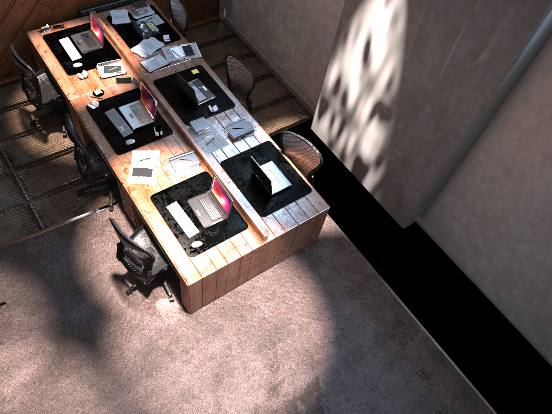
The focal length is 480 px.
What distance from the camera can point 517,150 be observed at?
14.7 ft

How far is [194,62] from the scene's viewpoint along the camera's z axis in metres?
6.16

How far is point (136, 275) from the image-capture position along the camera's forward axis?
4762 millimetres

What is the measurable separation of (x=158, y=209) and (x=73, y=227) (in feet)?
4.18

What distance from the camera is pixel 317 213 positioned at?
5.08m

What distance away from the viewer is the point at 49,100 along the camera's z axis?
579 centimetres

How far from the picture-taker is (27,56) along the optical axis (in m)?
6.45

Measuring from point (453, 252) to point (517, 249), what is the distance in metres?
0.90

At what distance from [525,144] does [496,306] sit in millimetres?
2135

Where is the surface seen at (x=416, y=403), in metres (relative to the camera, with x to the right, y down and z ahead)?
(1.42, 1.99, 4.84)

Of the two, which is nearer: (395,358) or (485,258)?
(395,358)

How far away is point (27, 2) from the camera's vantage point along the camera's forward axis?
5.92 m

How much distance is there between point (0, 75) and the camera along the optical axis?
21.0 ft

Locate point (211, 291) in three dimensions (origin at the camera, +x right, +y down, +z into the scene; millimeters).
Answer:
(-663, 873, 4918)

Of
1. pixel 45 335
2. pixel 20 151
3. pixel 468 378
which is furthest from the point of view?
pixel 20 151

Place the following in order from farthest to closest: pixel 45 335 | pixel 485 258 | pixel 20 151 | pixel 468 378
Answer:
pixel 20 151 → pixel 485 258 → pixel 468 378 → pixel 45 335

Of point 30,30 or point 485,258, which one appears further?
point 30,30

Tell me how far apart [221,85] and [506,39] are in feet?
11.0

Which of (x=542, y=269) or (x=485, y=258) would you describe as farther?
(x=485, y=258)

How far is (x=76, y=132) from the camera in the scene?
17.1 feet

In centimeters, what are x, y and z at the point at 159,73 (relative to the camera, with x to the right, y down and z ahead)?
(-146, -167, 596)

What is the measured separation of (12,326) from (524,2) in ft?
17.5

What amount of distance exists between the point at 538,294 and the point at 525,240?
64cm
